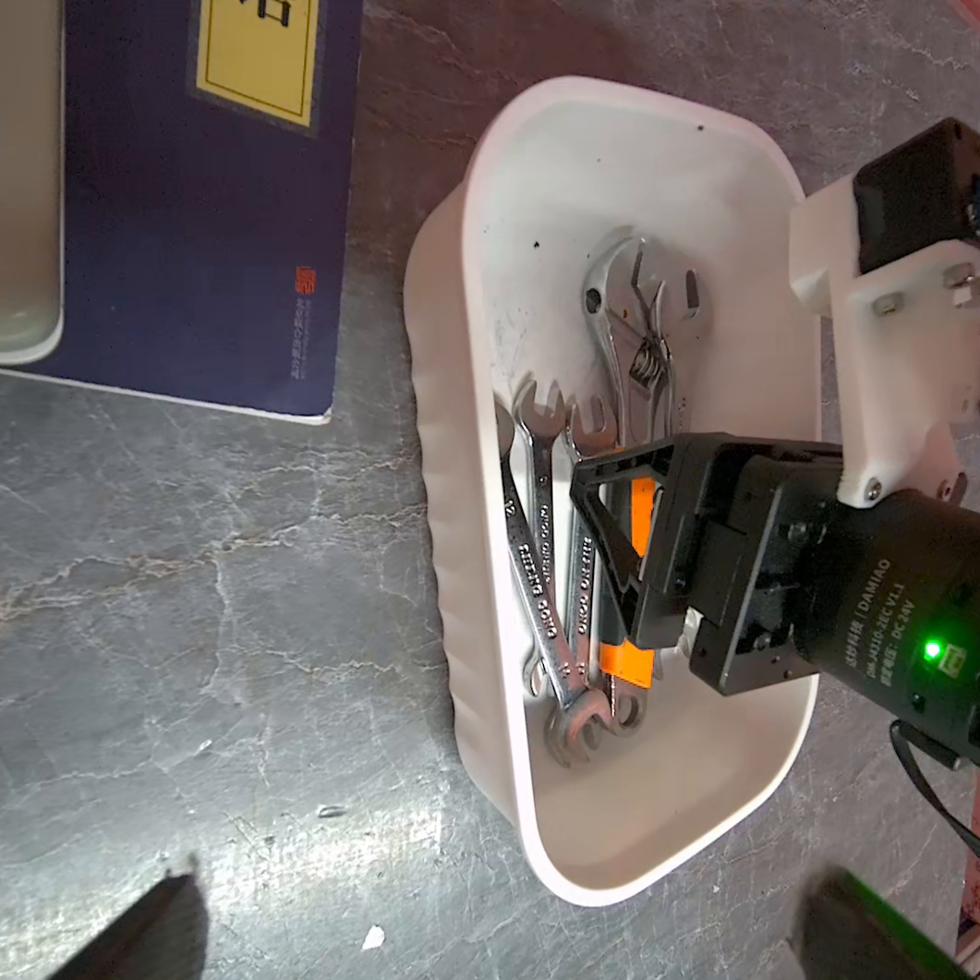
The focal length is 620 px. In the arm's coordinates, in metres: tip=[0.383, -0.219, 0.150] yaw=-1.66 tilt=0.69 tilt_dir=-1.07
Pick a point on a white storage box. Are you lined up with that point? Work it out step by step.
White storage box: at (598, 155)
Going straight down, the gripper lands at: (268, 672)
Error right in the image: about 0.104 m
Error up in the image: about 0.163 m
Image right, in the arm's axes = (cos(yaw), sin(yaw)) = (cos(-1.66), sin(-1.66)) = (-0.089, -0.996)
Image up, in the arm's axes = (-sin(yaw), cos(yaw)) = (0.996, -0.089)
Move = error right * image right + error up * image up = 0.104 * (-0.089, -0.996) + 0.163 * (0.996, -0.089) = (0.153, -0.118) m
Goal = tip + move = (0.383, -0.219) + (0.153, -0.118) = (0.536, -0.337) m
Length of the move = sqrt(0.153^2 + (-0.118)^2) = 0.193 m
Lined up (within 0.02 m)? 0.193 >= 0.02, so no
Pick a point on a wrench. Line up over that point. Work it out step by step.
Wrench: at (580, 709)
Going straight down, the gripper lands at: (268, 672)
Error right in the image: about 0.124 m
Error up in the image: about -0.033 m
Image right, in the arm's axes = (cos(yaw), sin(yaw)) = (cos(-1.66), sin(-1.66)) = (-0.089, -0.996)
Image up, in the arm's axes = (-sin(yaw), cos(yaw)) = (0.996, -0.089)
Move = error right * image right + error up * image up = 0.124 * (-0.089, -0.996) + (-0.033) * (0.996, -0.089) = (-0.044, -0.121) m
Goal = tip + move = (0.383, -0.219) + (-0.044, -0.121) = (0.339, -0.340) m
Length of the move = sqrt((-0.044)^2 + (-0.121)^2) = 0.129 m
Lined up before moving (within 0.02 m)? 0.129 >= 0.02, so no
